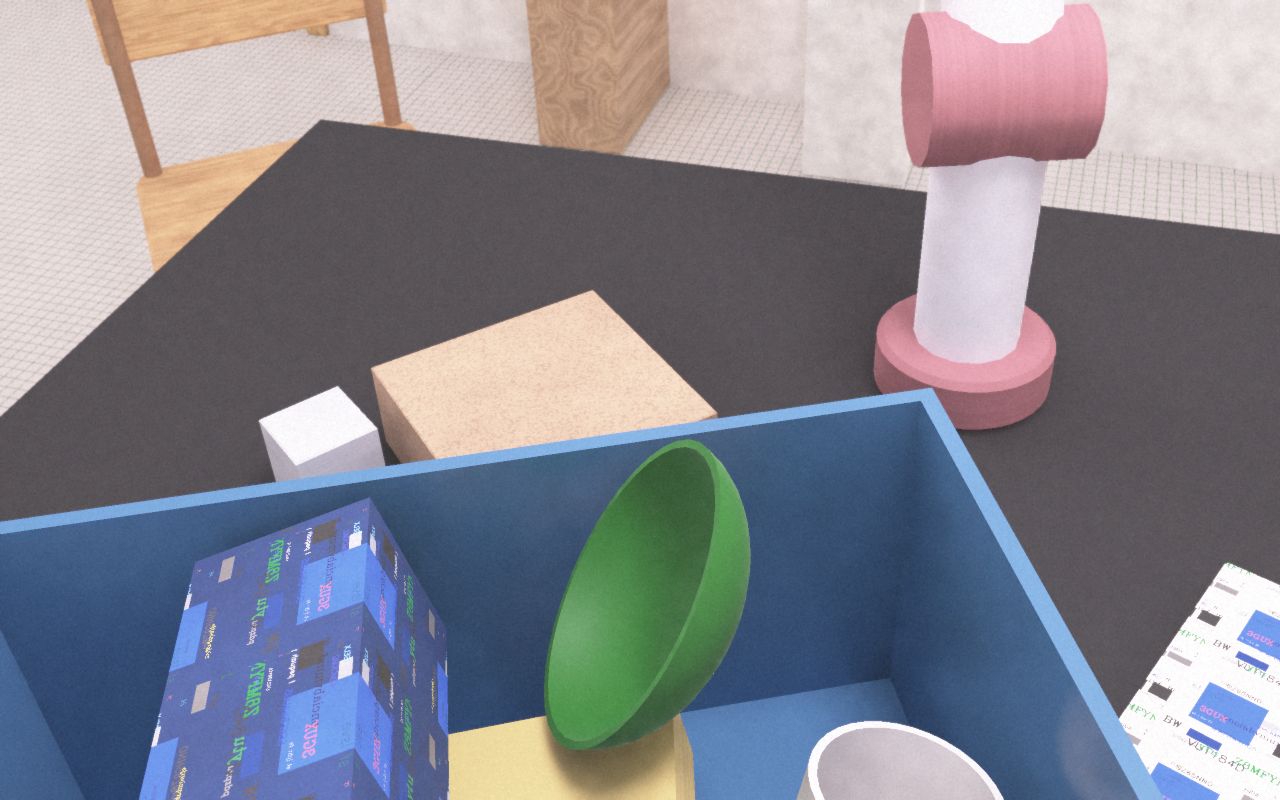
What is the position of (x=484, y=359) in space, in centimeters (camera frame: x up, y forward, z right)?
(2.3, 76.0, -8.7)

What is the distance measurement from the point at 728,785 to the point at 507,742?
0.15 metres

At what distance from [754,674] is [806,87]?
7.643 ft

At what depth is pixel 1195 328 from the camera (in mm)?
847

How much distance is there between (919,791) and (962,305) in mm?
331

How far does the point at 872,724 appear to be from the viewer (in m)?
0.48

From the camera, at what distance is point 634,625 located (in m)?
0.51

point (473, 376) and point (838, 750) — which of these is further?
point (473, 376)

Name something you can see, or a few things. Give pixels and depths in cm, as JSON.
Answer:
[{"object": "bowl", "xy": [649, 602], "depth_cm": 50.6}]

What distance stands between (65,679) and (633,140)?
264.3cm

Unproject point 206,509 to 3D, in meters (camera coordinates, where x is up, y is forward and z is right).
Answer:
(-0.041, 0.504, -0.162)

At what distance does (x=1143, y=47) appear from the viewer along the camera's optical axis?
2.80m

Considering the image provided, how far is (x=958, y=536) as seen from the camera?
1.676ft

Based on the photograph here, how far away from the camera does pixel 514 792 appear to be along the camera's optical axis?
460mm

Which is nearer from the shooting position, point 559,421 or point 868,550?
point 868,550

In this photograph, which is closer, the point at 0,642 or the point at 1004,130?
the point at 0,642

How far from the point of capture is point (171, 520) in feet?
1.66

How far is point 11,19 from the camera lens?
149.83 inches
